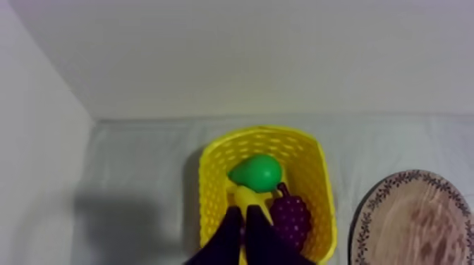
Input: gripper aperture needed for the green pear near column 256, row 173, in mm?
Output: About 75 mm, judging by the image.
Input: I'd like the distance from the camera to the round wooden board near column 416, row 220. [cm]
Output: It's 42.1 cm away.
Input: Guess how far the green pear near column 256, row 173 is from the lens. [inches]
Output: It's about 16.8 in away.
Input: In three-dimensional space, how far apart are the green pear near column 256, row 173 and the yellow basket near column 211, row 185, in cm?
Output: Close to 7.2 cm.
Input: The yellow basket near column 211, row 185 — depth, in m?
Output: The camera is 0.418 m from the yellow basket near column 211, row 185.
